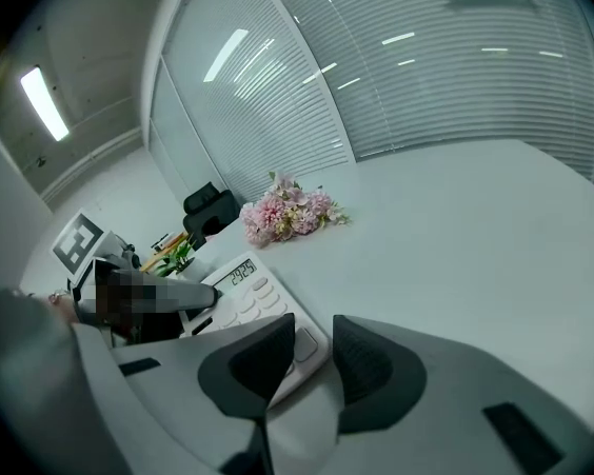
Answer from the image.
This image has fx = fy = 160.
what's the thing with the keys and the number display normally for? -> It's a calculator, used for doing arithmetic.
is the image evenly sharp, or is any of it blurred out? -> It's not even: a patch on the left is pixelated, while most of the rest is reasonably clear.
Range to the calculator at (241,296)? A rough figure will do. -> 0.16 metres.
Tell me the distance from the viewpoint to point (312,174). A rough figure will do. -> 0.77 metres.
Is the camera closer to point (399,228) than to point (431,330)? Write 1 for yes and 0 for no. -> 0
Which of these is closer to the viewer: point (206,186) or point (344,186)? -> Point (344,186).
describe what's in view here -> A wide-angle view from a gripper over a white table, with its two dark-tipped jaws at the bottom. A white calculator sits near the jaws with a bunch of pink flowers beyond it, and another device with a square black-and-white marker is at the left. Behind the table are glass panels with blinds and a black chair.
